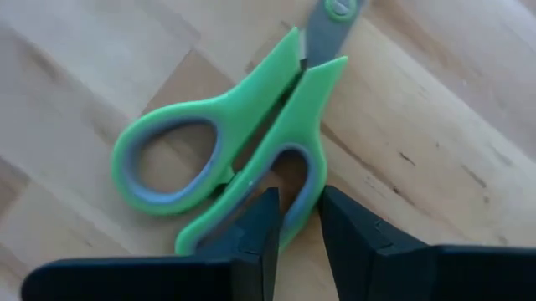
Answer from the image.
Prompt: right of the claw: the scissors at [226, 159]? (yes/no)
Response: no

